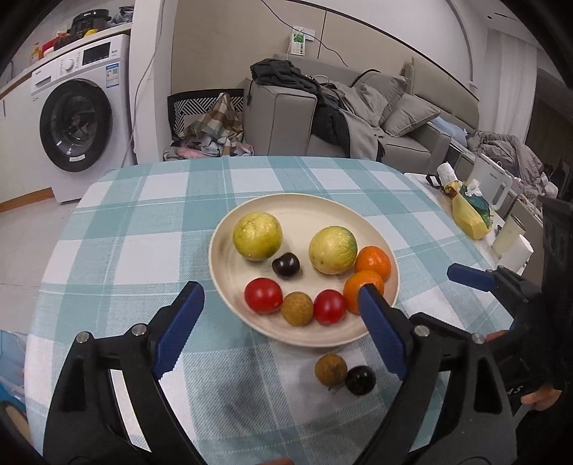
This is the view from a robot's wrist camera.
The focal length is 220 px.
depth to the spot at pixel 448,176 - 60 centimeters
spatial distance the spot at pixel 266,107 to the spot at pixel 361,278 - 89 centimeters
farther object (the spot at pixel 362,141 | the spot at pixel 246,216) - The spot at pixel 362,141
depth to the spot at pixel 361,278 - 18 centimeters
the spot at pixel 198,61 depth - 107 centimeters
